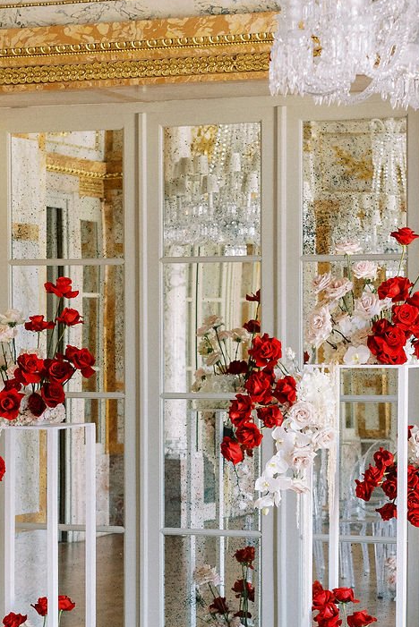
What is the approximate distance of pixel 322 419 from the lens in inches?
206

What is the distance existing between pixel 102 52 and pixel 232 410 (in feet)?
7.72

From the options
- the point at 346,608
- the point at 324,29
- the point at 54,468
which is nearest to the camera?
the point at 324,29

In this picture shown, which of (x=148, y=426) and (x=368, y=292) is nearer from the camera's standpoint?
(x=368, y=292)

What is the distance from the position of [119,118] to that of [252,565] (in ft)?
7.14

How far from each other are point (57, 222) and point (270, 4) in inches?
60.6

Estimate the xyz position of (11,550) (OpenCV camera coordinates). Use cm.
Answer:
(-74, 89, 594)

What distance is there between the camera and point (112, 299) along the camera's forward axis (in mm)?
7516

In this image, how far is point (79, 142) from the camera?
7613mm

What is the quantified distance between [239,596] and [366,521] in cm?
71

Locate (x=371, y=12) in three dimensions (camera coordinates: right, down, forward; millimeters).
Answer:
(460, -851, 4531)

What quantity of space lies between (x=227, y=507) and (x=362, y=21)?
3.35 metres

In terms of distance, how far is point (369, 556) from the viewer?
6.99 m

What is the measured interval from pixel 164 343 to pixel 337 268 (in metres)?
0.90

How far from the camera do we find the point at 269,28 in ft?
22.3

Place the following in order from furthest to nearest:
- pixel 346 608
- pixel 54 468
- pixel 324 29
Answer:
pixel 346 608
pixel 54 468
pixel 324 29

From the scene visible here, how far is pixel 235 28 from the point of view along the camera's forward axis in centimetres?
684

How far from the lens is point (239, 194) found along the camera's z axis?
7313mm

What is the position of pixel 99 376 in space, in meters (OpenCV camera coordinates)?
(-0.52, 0.30, 7.54)

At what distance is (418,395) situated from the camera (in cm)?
713

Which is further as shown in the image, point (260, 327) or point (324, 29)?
point (260, 327)

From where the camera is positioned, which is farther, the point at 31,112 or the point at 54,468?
the point at 31,112

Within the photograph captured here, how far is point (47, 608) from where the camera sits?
18.9 feet
